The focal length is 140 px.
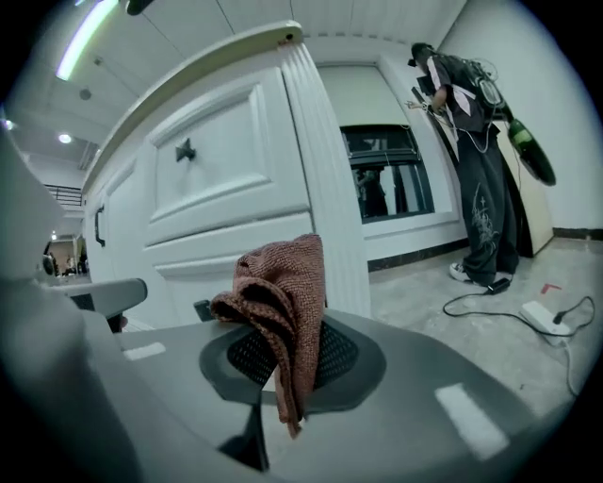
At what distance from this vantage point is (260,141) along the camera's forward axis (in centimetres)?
14.5

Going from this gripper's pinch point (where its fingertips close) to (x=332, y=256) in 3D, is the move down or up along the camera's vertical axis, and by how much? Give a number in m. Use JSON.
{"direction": "up", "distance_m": 0.033}

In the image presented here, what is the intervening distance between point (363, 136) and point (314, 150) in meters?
1.55

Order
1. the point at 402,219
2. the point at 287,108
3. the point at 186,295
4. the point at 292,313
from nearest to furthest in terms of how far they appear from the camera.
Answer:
1. the point at 292,313
2. the point at 287,108
3. the point at 186,295
4. the point at 402,219

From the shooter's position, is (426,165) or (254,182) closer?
(254,182)

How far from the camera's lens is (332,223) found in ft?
0.47

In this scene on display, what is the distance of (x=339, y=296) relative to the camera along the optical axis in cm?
14.8

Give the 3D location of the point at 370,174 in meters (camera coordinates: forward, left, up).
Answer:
(1.278, -0.701, 0.635)

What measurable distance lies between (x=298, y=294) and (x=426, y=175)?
1816 mm

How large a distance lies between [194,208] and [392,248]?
1.27m

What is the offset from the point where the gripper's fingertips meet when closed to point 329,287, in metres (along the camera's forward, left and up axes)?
(0.042, -0.038, -0.002)

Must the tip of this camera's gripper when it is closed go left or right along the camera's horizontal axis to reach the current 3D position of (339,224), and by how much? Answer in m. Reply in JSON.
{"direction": "right", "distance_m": 0.047}

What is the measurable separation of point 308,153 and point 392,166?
1.59m

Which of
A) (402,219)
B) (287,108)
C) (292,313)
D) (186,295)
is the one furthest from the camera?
(402,219)

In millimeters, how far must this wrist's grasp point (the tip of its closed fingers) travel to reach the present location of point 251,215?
100

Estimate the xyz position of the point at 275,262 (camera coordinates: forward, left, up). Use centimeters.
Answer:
(7.5, 1.4, -1.4)

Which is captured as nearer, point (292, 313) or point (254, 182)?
point (292, 313)

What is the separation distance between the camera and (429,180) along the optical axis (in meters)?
1.11

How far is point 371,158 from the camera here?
1.23 m

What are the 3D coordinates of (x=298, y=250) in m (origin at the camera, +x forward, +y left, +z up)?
(0.080, 0.002, -0.008)

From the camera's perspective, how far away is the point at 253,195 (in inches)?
5.82

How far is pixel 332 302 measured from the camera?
150mm

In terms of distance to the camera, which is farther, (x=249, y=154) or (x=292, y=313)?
(x=249, y=154)

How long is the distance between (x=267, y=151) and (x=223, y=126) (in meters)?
0.09

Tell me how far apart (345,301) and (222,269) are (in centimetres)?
15.0

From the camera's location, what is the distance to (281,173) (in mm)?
144

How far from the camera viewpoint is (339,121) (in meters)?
1.18
